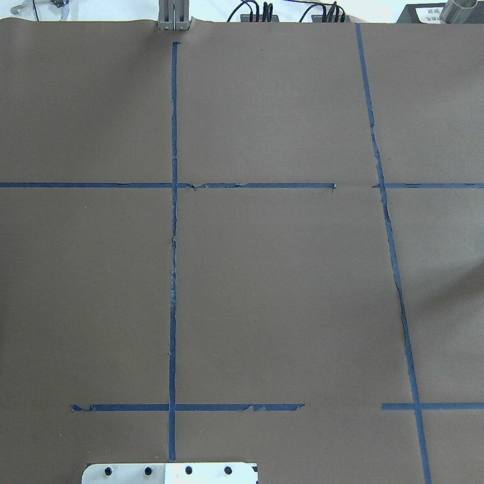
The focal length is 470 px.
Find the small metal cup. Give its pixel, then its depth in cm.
(454, 11), 107.3 cm
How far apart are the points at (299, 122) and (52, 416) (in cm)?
71.8
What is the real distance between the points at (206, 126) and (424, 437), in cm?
67.3
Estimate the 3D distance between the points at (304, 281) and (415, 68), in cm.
54.6
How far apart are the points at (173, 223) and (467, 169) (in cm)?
58.8
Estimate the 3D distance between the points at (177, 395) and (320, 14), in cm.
93.6
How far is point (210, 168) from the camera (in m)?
0.908
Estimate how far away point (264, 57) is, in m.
1.013
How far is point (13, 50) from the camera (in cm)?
100.0
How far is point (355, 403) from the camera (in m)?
0.763
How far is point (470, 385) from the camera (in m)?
0.773
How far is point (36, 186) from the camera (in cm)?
89.6
